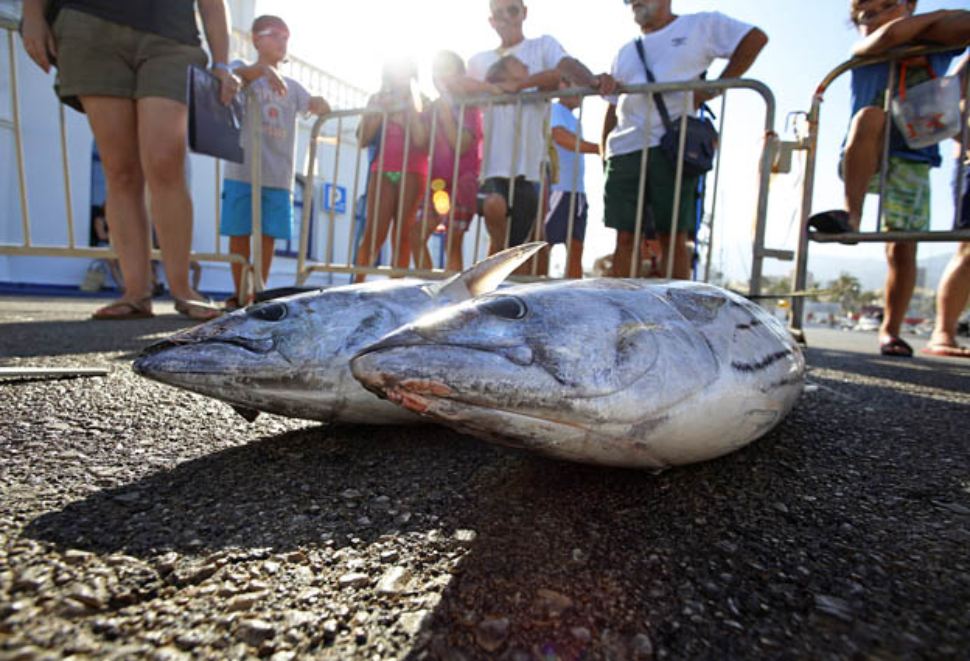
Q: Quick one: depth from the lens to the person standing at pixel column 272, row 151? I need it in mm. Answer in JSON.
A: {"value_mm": 3198}
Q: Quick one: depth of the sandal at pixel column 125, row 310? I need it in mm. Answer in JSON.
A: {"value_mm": 2444}
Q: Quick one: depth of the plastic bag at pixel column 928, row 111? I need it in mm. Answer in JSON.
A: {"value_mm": 2166}
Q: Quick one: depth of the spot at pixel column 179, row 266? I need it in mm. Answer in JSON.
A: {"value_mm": 2358}
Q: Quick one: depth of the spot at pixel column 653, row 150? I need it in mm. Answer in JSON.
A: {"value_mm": 2417}
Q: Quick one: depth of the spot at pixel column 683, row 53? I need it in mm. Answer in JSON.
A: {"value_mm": 2424}
